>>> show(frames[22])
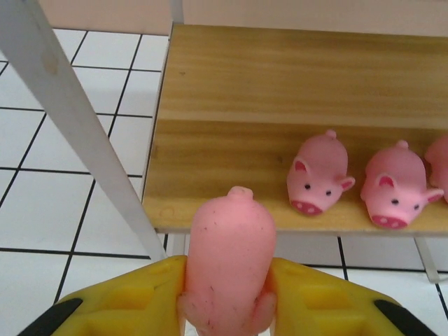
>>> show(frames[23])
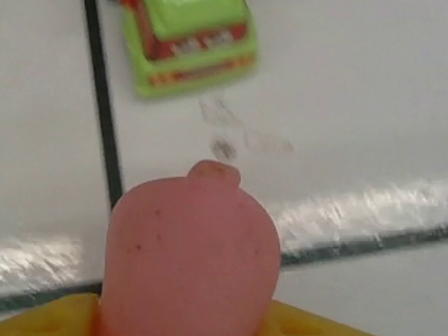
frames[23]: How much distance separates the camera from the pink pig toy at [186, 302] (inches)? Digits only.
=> 2.9
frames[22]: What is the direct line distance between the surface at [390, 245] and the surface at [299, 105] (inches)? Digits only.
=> 8.9
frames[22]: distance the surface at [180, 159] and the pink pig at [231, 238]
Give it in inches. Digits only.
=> 4.4
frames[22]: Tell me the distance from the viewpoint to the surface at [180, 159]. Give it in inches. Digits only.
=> 7.0
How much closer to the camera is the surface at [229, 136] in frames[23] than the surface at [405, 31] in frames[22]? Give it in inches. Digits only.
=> 13.7
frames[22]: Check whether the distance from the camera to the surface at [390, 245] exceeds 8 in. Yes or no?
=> yes
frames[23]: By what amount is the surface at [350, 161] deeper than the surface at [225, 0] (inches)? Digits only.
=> 1.1
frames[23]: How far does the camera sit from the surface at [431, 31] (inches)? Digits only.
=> 5.9
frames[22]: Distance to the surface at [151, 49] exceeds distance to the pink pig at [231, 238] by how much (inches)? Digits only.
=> 16.2
